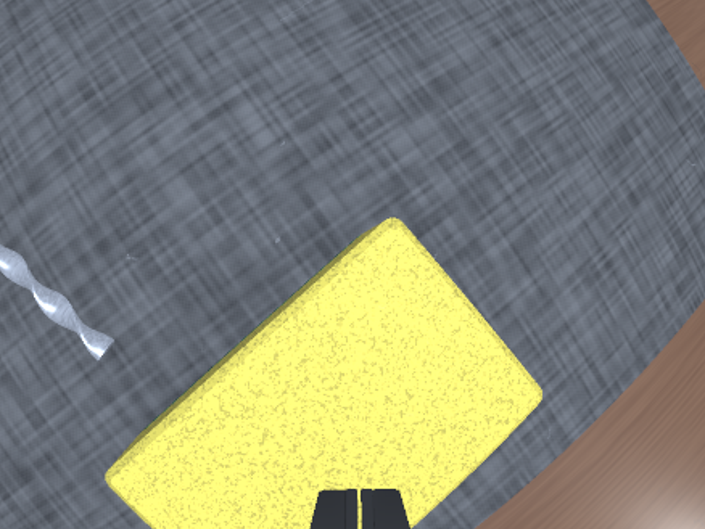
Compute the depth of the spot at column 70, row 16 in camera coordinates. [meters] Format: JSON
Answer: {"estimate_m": 0.140}
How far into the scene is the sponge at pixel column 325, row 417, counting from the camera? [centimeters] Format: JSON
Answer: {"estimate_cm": 10.9}
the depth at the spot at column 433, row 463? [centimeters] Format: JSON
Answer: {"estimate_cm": 11.3}
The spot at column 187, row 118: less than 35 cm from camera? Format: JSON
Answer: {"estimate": true}
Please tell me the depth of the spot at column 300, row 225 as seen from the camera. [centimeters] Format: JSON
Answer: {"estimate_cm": 15.0}
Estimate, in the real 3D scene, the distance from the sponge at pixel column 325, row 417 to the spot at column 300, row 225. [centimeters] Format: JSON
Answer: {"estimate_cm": 6.2}
